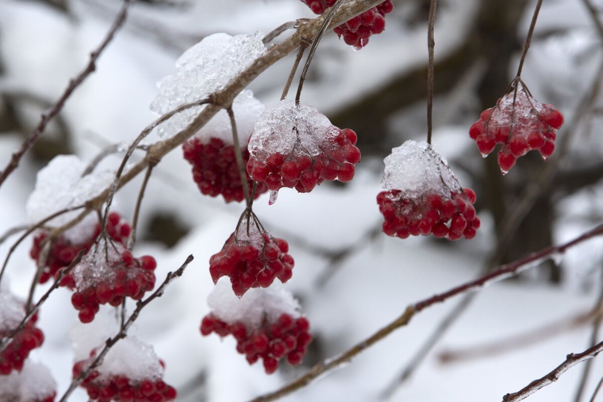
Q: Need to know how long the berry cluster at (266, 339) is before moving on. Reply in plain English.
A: In real life, the berry cluster at (266, 339) is about 7.0 cm long.
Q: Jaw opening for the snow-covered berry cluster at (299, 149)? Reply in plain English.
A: The width of the snow-covered berry cluster at (299, 149) is 5.4 cm.
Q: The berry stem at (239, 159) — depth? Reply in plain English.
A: The camera sees the berry stem at (239, 159) at a depth of 40.1 cm.
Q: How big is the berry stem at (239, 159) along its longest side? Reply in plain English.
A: Based on the photo, the length of the berry stem at (239, 159) is estimated at 6.0 cm.
